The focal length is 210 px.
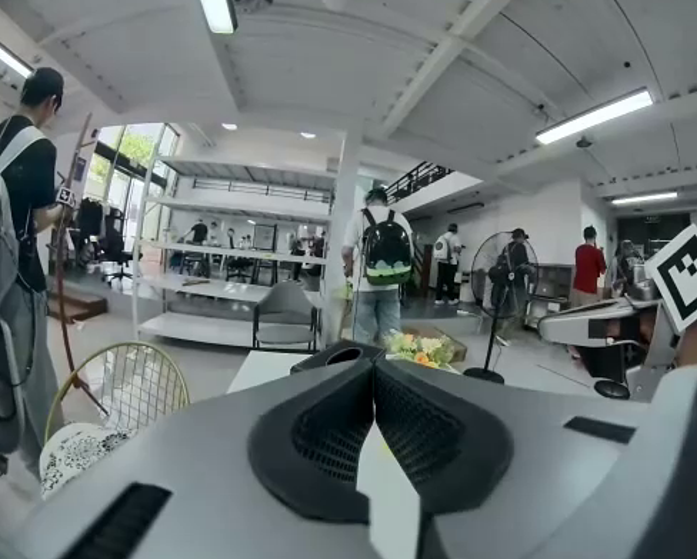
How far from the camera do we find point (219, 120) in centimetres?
217.1

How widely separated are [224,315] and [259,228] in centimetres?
181.2

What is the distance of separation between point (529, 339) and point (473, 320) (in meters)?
1.09

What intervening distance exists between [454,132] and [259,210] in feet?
8.73

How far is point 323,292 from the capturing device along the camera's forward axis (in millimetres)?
2278

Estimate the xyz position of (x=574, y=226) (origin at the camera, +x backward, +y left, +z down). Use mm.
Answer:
(-2420, -3801, -808)

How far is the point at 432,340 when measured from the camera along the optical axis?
0.58m

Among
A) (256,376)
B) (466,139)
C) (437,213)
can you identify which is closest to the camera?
(256,376)

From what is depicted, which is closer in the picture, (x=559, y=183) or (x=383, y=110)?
(x=383, y=110)

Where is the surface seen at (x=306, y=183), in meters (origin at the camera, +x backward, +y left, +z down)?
(-2.285, 0.494, -1.070)

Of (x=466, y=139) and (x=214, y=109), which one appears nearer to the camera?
(x=214, y=109)

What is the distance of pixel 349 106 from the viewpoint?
217.1cm

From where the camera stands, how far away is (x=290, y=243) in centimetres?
449.4

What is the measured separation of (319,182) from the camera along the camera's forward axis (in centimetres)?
219.1

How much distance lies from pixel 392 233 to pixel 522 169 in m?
3.07

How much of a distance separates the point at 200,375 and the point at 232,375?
270mm

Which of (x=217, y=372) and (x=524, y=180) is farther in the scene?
(x=524, y=180)

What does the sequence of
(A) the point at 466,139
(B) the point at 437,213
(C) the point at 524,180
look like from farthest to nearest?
(B) the point at 437,213
(C) the point at 524,180
(A) the point at 466,139

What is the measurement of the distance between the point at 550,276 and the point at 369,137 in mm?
3882

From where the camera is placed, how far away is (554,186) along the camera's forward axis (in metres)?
2.69

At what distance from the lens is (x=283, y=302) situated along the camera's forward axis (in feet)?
6.13

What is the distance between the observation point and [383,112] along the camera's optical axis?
218.3cm

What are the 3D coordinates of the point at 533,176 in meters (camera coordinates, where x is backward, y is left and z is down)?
(-2.794, -3.330, -1.823)
